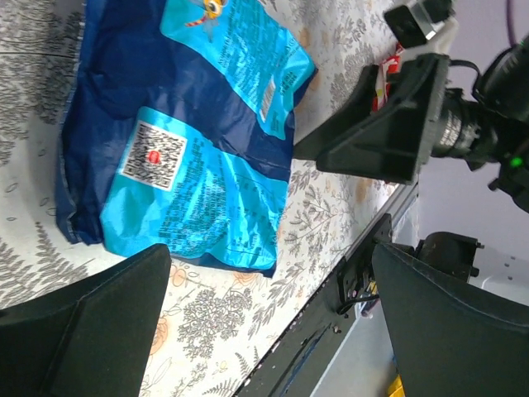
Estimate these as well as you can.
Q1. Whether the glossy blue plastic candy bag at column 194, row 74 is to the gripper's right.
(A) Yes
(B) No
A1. B

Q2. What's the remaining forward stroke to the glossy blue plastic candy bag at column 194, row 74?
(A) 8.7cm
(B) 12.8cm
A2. A

